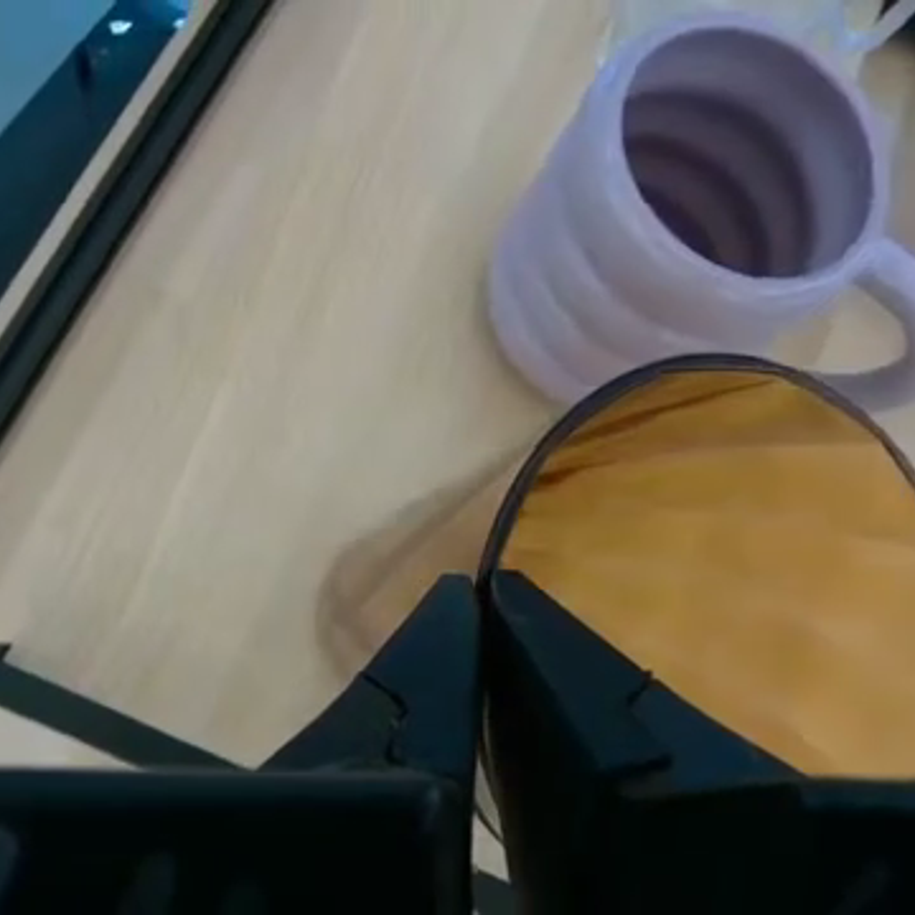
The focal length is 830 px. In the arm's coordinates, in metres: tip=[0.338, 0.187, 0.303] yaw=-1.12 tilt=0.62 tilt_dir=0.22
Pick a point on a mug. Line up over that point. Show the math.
Mug: pixel (697, 138)
Spot straight below the gripper: (328, 658)
Offset right in the image ≈ 0.094 m
Offset up in the image ≈ 0.149 m
Image right, in the arm's axes = (cos(yaw), sin(yaw)) = (cos(-1.12), sin(-1.12)) = (0.436, -0.900)
Image up, in the arm's axes = (-sin(yaw), cos(yaw)) = (0.900, 0.436)
Move = offset right · image right + offset up · image up = 0.094 · (0.436, -0.900) + 0.149 · (0.900, 0.436) = (0.175, -0.020) m
New position = tip + move = (0.338, 0.187) + (0.175, -0.020) = (0.513, 0.167) m
Distance to move = √(0.175² + (-0.020)²) = 0.176 m
Already lined up (within 0.02 m)? 0.176 ≥ 0.02, so no
